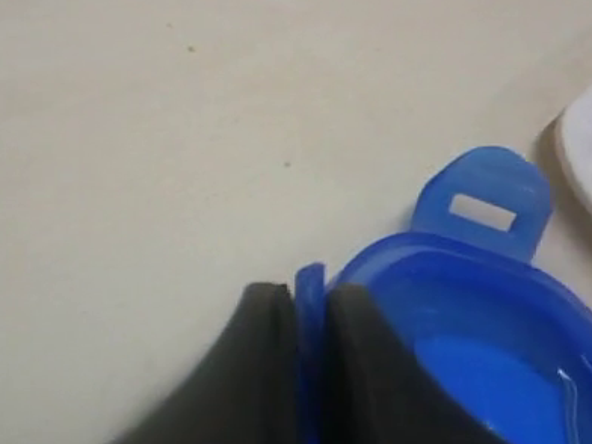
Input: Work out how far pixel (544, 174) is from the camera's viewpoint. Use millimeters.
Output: It's 211 mm away.
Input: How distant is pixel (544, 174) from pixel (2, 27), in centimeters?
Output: About 14.6 cm.
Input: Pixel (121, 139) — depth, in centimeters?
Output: 15.7 cm from the camera.
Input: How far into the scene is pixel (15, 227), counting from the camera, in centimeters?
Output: About 13.7 cm from the camera.
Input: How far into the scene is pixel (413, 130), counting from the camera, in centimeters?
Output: 20.0 cm.
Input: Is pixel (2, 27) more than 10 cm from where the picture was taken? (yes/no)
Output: Yes.
